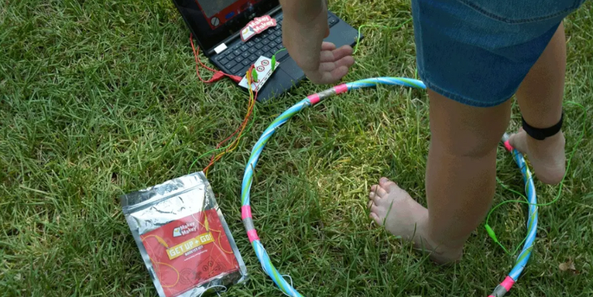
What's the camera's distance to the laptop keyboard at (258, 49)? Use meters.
1.71m

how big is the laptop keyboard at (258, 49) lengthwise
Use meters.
0.26m

